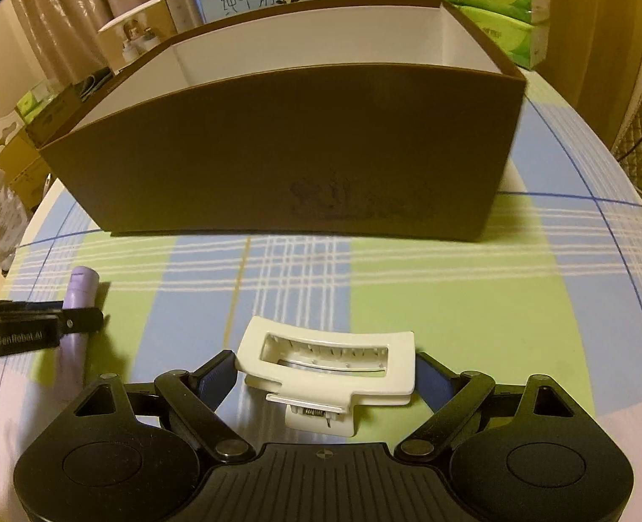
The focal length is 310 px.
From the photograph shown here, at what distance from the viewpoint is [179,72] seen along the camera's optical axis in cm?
34.1

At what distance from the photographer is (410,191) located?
17.1cm

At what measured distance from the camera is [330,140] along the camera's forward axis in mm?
151

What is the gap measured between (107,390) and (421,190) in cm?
17.2

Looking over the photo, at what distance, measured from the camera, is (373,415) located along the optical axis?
0.467ft

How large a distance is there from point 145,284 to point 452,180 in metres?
0.230

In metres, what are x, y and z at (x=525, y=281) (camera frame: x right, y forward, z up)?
(0.132, 0.173, -0.011)

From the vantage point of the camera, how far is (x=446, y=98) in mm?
118

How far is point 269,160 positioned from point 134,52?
17.75 inches

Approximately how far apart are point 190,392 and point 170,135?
0.479ft

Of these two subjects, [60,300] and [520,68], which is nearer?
[60,300]

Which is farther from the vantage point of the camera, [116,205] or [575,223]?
[116,205]

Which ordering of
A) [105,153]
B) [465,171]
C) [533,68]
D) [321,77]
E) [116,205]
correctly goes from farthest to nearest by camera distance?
1. [533,68]
2. [116,205]
3. [105,153]
4. [465,171]
5. [321,77]

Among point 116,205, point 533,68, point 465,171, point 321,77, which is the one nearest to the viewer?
point 321,77

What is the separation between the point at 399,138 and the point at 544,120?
0.889ft

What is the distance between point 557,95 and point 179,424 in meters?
0.517

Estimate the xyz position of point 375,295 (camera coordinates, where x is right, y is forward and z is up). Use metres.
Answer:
(0.033, 0.187, -0.021)

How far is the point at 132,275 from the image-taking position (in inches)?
9.15

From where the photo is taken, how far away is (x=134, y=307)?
0.697 feet

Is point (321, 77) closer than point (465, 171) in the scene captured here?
Yes

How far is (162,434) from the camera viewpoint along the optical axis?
2.13 inches

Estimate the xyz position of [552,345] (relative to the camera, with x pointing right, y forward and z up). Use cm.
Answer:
(13.8, 14.5, -4.8)

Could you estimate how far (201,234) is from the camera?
24.5 centimetres
